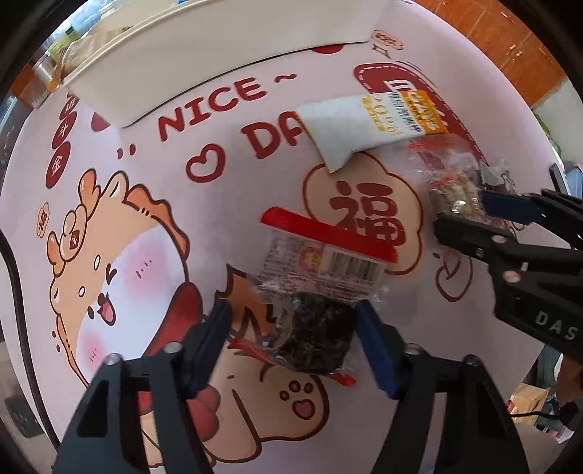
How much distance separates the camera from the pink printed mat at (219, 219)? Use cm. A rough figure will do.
Approximately 13cm.
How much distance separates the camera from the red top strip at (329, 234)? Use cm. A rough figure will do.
Approximately 12cm.
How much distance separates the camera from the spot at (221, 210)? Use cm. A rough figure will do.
Approximately 13cm.
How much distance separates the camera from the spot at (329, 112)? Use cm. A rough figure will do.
Approximately 12cm.
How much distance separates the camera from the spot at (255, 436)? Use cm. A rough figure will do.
Approximately 11cm.
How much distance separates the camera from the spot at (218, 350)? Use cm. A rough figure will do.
Approximately 9cm.
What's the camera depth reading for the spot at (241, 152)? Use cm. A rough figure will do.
The camera is 14cm from the spot at (241, 152).
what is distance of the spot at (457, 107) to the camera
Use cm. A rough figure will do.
Close to 16cm.
